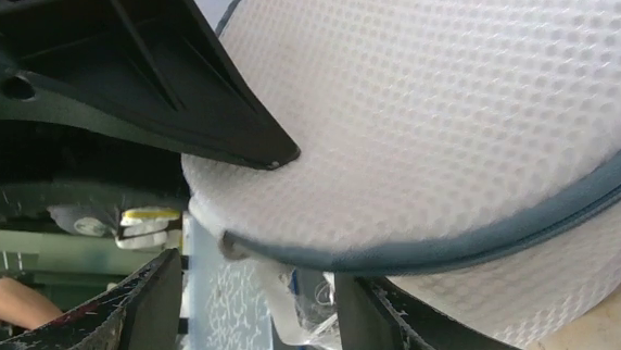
<question>whats the distance to the laundry bag at (485, 69) from the gripper fingers
No need to be exact. Tell me briefly.</question>
<answer>8 cm from the fingertips.</answer>
